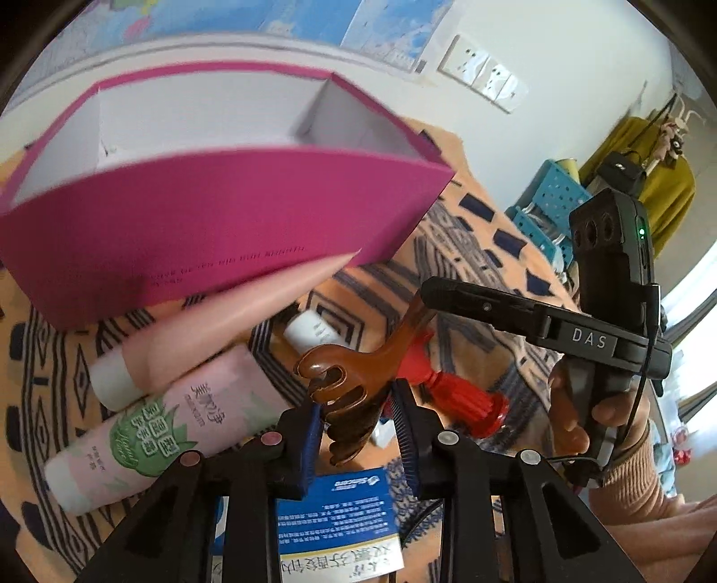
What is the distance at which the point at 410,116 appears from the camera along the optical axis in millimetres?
384

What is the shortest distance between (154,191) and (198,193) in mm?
21

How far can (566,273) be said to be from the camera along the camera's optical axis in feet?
2.807

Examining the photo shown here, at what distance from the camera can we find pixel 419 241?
27.7 cm

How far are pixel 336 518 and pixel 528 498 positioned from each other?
0.085m

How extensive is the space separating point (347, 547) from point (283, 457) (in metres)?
0.068

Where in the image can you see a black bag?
[621, 172]

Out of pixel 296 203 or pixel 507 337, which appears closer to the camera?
pixel 296 203

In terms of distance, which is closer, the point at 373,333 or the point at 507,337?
the point at 373,333

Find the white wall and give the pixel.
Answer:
(560, 112)

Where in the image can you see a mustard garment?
[668,189]

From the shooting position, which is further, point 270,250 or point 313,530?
point 270,250

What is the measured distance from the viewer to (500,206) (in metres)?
0.770

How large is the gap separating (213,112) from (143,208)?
24.2 cm

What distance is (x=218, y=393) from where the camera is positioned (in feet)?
0.391

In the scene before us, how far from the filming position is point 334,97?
248 millimetres

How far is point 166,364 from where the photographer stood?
104 mm

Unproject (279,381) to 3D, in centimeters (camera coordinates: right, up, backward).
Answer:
(-4.6, -4.0, -15.1)

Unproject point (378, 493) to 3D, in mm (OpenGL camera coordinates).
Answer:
(9, -86, -110)

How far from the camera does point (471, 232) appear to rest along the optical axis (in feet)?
1.100
